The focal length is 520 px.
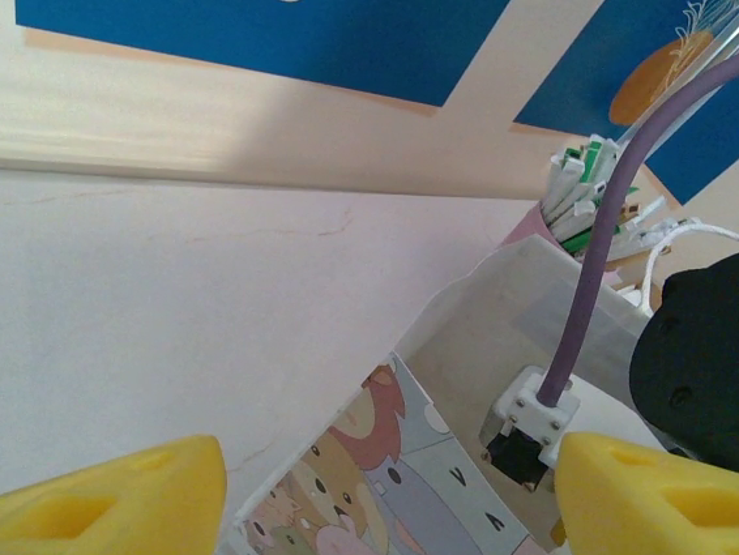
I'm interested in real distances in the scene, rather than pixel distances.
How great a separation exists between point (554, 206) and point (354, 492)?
359 millimetres

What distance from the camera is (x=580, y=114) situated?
0.717m

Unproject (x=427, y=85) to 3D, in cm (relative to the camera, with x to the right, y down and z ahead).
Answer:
(6.5, -21.6, 57.0)

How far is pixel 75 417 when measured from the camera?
0.352 m

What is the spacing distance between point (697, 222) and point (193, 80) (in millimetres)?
468

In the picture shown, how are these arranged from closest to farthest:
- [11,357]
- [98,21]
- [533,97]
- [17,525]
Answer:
[17,525] < [11,357] < [98,21] < [533,97]

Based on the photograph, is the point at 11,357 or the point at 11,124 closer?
the point at 11,357

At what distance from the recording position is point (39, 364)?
0.363 meters

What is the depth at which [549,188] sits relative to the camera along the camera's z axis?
483 mm

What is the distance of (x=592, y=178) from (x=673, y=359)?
1.345 ft

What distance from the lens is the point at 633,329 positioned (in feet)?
0.717

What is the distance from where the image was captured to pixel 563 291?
22.9 cm

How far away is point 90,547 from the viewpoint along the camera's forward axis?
5.9 centimetres

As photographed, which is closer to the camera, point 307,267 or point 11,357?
point 11,357

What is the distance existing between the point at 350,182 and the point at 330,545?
1.612 ft

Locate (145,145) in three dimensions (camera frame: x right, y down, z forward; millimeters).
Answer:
(-219, -129, 502)

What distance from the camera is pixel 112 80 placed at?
438mm

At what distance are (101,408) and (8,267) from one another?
137mm

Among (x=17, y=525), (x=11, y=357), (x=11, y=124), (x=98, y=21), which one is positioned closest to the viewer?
(x=17, y=525)

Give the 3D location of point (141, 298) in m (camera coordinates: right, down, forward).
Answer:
(-0.188, 0.017, 0.428)

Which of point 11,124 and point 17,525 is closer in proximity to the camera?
point 17,525

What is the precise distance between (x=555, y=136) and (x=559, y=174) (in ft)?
1.055

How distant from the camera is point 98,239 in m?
0.444
